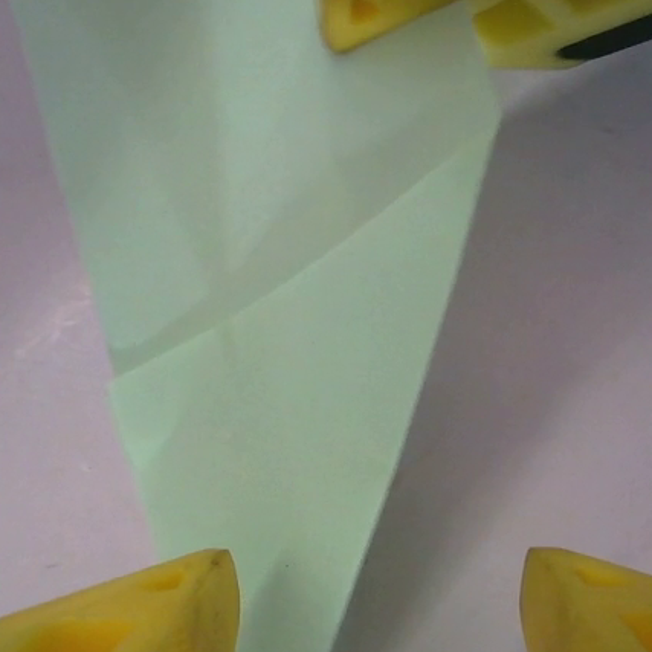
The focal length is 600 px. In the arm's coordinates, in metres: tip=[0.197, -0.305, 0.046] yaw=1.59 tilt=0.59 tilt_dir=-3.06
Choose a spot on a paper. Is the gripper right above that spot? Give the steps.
Paper: pixel (271, 190)
Where the gripper would land: (385, 546)
Gap right in the picture ≈ -0.024 m
Gap up in the picture ≈ 0.078 m
Picture right, in the arm's axes = (cos(yaw), sin(yaw)) = (cos(1.59), sin(1.59)) = (-0.019, 1.000)
Picture up, in the arm's axes = (-sin(yaw), cos(yaw)) = (-1.000, -0.019)
Move = gap right * picture right + gap up * picture up = -0.024 * (-0.019, 1.000) + 0.078 * (-1.000, -0.019) = (-0.078, -0.025) m
New position = tip + move = (0.197, -0.305) + (-0.078, -0.025) = (0.119, -0.330) m
Distance to move = sqrt((-0.078)^2 + (-0.025)^2) = 0.082 m
Lined up (within 0.02 m)? 0.082 >= 0.02, so no
